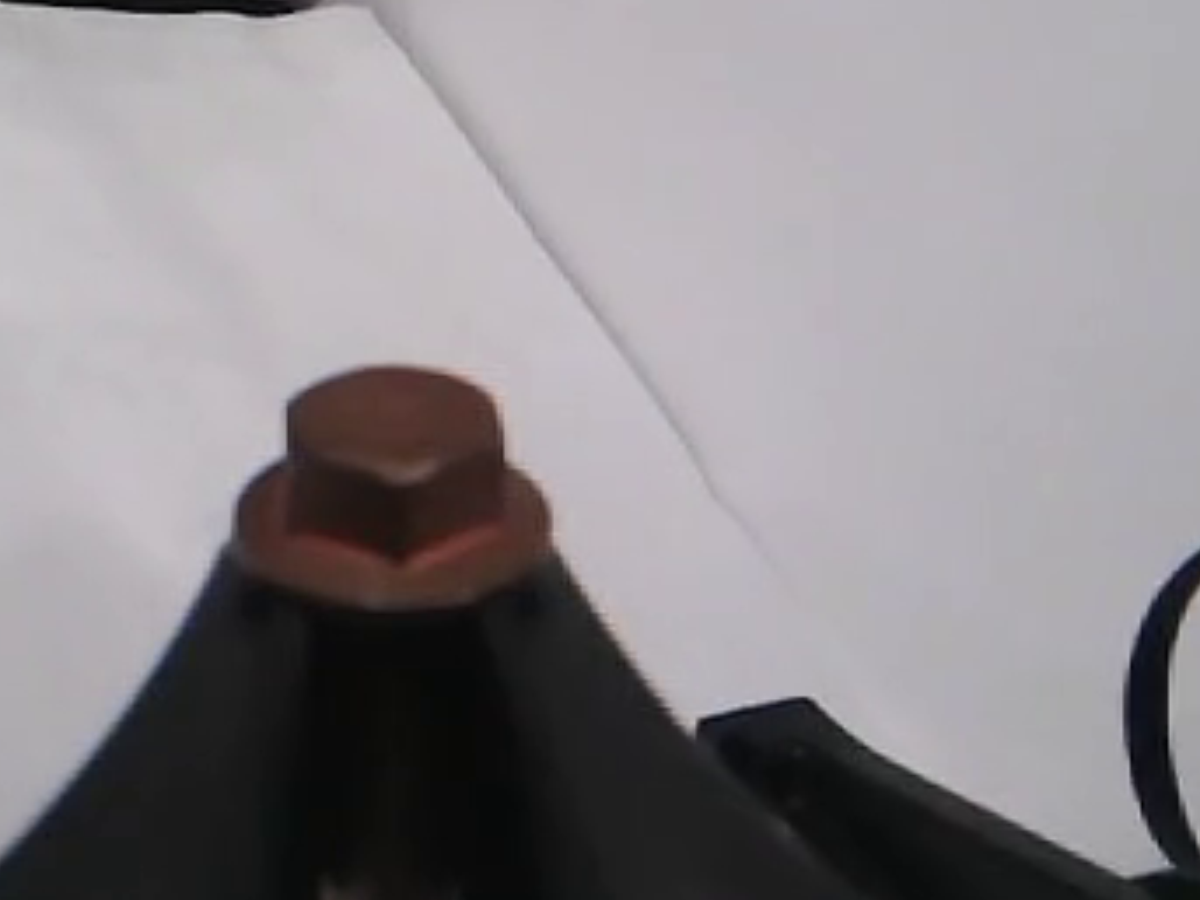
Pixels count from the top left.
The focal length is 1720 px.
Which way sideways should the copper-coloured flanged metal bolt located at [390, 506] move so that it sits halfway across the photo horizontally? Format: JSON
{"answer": "right"}
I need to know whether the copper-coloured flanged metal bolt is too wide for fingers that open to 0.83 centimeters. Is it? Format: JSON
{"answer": true}
